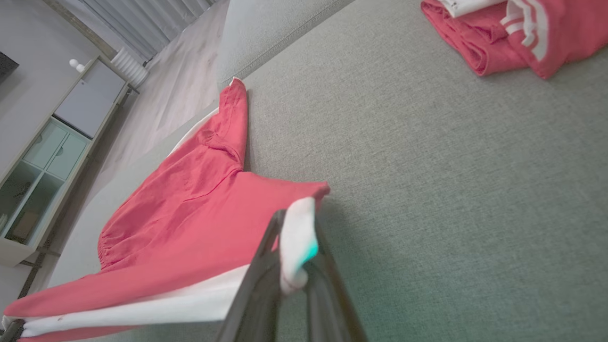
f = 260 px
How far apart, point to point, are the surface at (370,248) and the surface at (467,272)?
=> 5.9cm
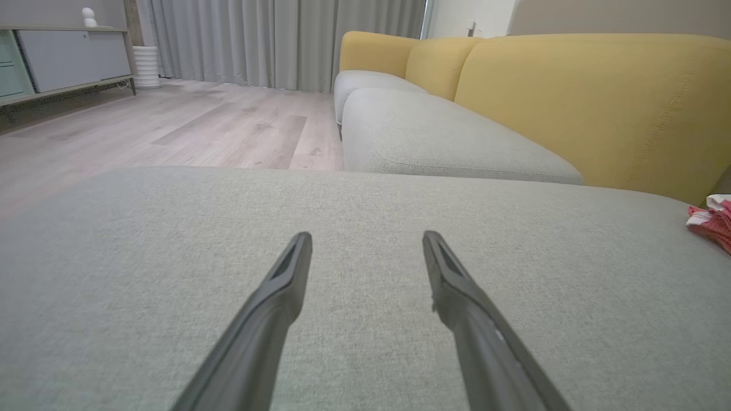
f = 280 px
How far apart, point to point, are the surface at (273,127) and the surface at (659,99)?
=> 184.4cm
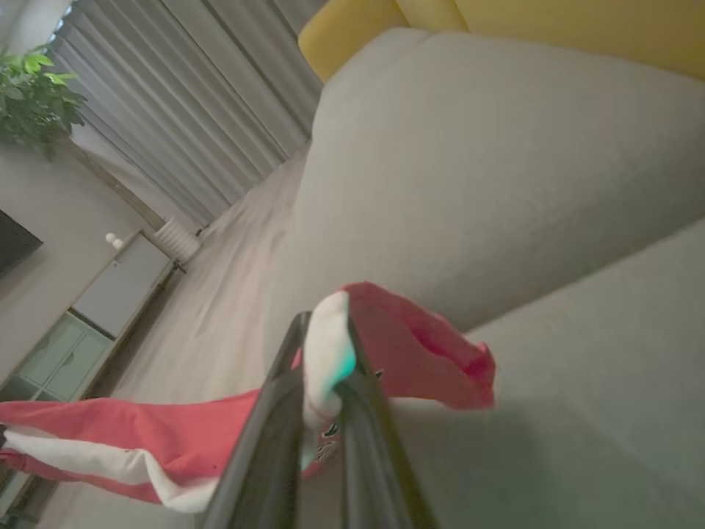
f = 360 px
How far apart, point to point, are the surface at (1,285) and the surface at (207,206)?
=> 201.2cm
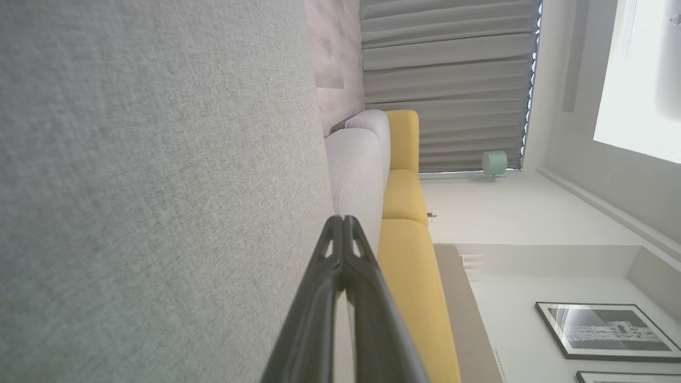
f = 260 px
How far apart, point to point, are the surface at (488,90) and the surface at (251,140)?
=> 377.1cm
